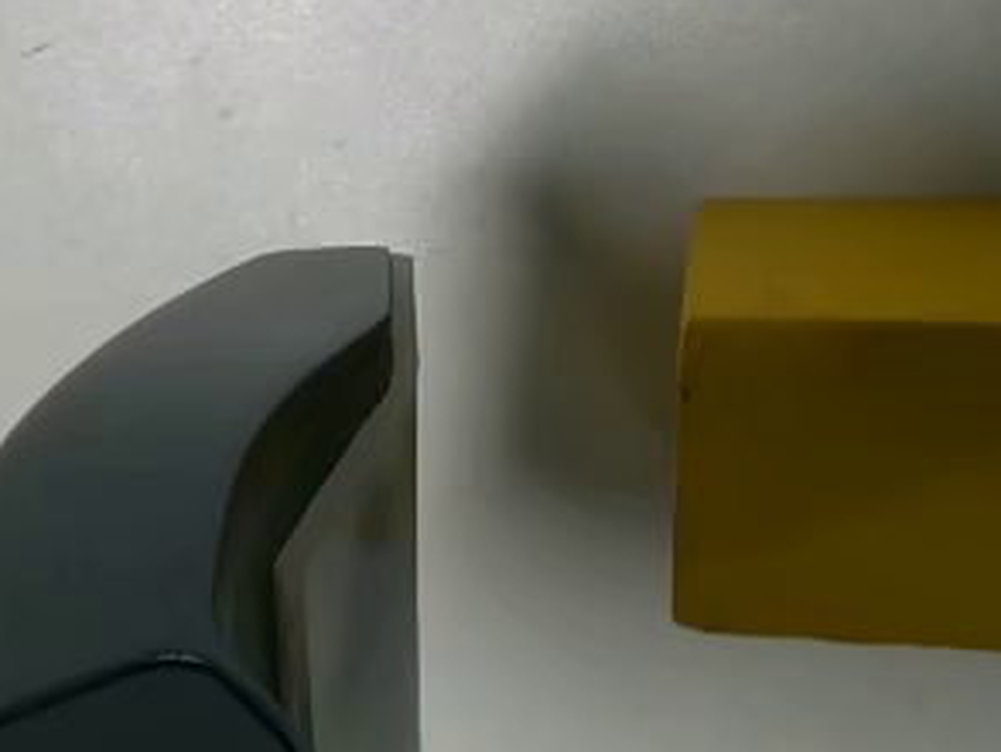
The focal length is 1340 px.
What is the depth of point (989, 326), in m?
0.138
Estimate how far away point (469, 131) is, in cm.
17.8
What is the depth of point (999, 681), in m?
0.199
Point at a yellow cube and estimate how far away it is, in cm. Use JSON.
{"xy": [872, 418], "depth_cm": 14.4}
